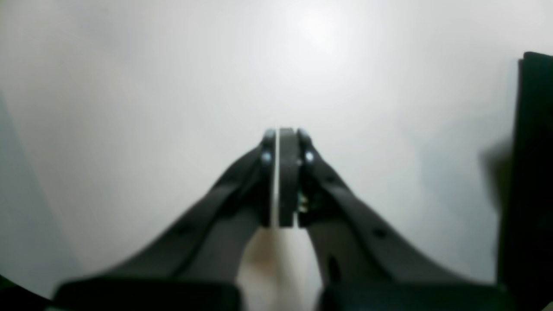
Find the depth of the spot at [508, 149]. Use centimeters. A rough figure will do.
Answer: The depth is 16 centimeters.
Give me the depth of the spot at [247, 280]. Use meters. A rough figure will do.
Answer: Estimated at 0.17 meters.
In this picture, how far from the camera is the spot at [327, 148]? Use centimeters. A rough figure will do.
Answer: It's about 17 centimeters away.
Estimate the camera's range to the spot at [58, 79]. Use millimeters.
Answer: Close to 175 millimeters.
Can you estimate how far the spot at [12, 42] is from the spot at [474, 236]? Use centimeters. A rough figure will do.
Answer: Estimated: 37 centimeters.
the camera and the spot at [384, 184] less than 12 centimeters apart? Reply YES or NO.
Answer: NO
